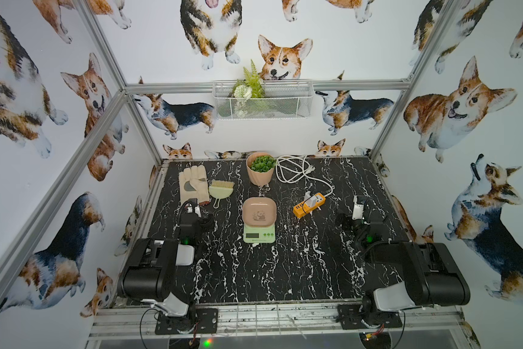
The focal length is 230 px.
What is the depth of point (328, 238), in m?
0.946
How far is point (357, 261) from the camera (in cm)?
88.2
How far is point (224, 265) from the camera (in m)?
0.874
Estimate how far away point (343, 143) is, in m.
1.224
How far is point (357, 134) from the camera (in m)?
1.169
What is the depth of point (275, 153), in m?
1.262
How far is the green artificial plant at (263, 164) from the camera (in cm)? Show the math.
Edges: (252, 169), (274, 158)
Physical span ≈ 11.4 cm
Span in pixels = √((274 − 252)² + (169 − 158)²) = 25 px
Depth = focal length × physical span ÷ span in pixels = 230 × 11.4 ÷ 25 = 104.9 cm
